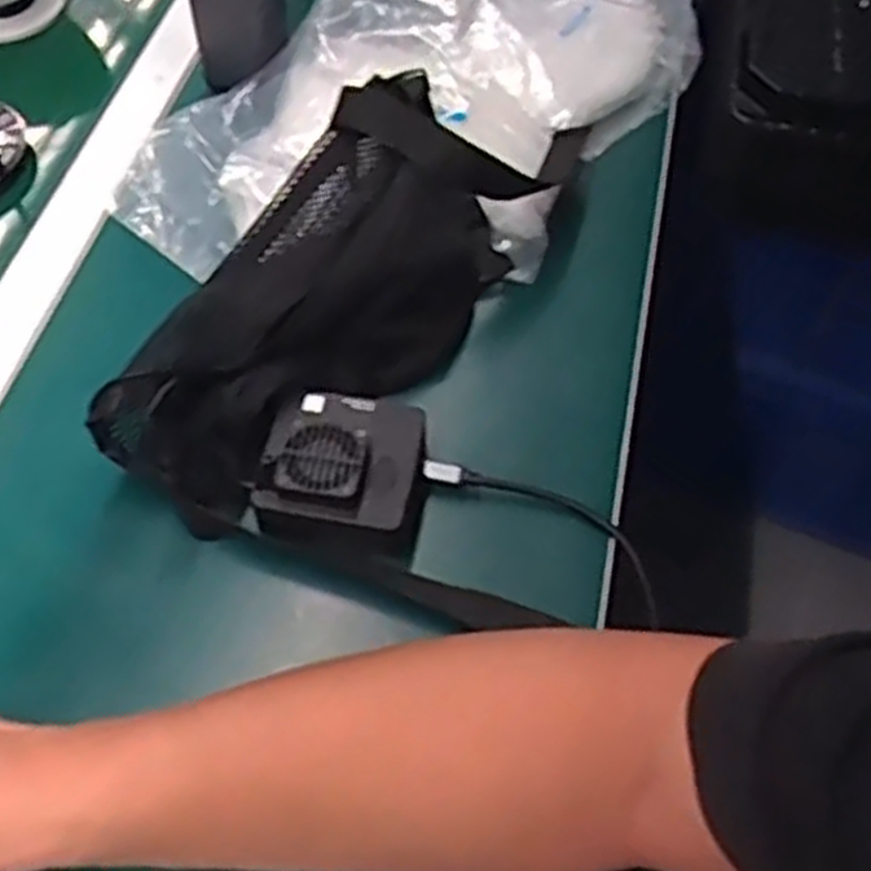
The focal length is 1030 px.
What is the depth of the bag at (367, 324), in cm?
57.0
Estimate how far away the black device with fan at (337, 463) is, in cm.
53.1
